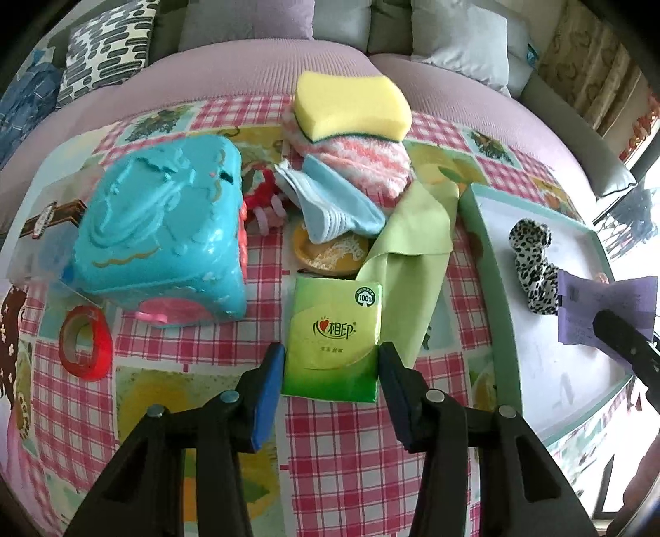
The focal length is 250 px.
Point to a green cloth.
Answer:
(417, 231)

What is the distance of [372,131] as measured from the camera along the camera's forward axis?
186 mm

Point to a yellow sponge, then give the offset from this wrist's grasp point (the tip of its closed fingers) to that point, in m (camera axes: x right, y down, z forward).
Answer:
(351, 105), offset (0.018, -0.178, 0.036)

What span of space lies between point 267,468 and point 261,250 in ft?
0.47

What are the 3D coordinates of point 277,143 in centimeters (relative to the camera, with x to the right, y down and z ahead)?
(-5.2, -14.3, 22.6)

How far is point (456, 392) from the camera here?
0.15m

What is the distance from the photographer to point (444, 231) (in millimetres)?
180

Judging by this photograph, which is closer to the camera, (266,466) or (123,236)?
(123,236)

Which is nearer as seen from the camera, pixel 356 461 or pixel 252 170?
pixel 356 461

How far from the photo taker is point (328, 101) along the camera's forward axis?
0.16 meters

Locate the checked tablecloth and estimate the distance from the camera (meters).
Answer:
(330,455), 0.124 meters

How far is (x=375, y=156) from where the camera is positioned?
0.20 meters

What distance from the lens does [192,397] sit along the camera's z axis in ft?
0.41

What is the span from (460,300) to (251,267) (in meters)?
0.16

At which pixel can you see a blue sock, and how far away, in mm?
(330, 207), 138 mm

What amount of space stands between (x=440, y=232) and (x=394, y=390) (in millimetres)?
133

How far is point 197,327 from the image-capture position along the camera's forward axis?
0.477 feet

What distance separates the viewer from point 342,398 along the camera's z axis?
0.11 metres

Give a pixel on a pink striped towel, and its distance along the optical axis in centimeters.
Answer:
(371, 161), 19.8 centimeters

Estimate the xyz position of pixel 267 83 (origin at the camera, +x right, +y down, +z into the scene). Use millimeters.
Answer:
(-101, -334, 315)

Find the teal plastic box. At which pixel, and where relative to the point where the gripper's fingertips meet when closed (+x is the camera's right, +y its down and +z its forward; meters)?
(161, 236), offset (-0.058, -0.052, -0.057)

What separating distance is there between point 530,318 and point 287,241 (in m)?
0.22
